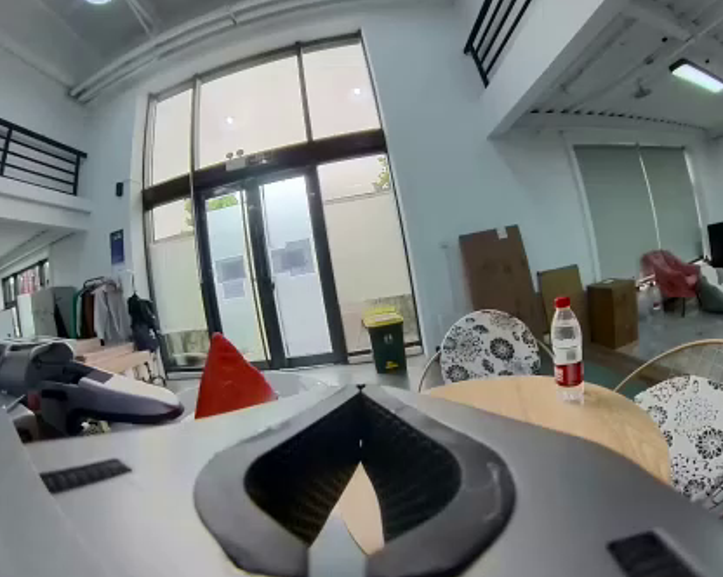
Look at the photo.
The table seen at <553, 407> or the wedge seen at <232, 379>: which one is nearer the camera? The wedge.
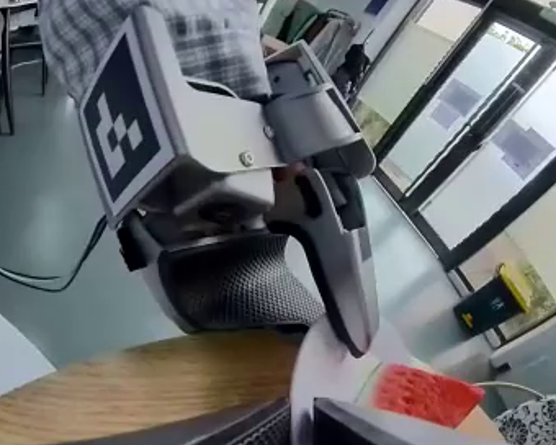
The spot at pixel <460, 262> or the spot at pixel <388, 74>: which one is nearer the camera? The spot at pixel <460, 262>.
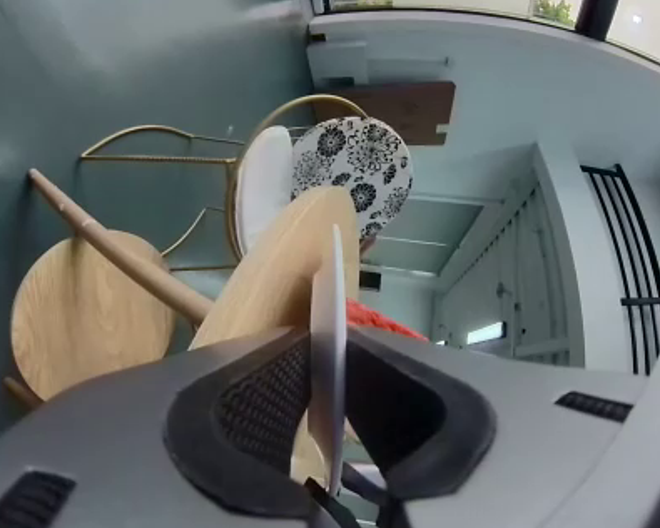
The spot at pixel <370, 258> or the spot at pixel <376, 89>: which one is nearer the camera? The spot at pixel <376, 89>.
